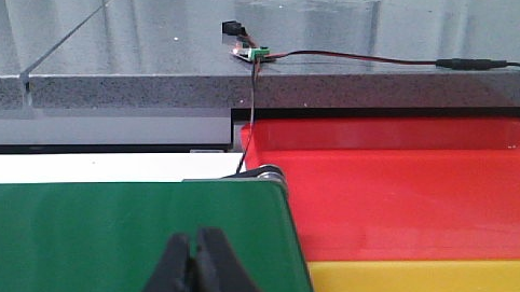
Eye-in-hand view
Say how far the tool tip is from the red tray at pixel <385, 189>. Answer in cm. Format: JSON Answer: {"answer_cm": 44.5}
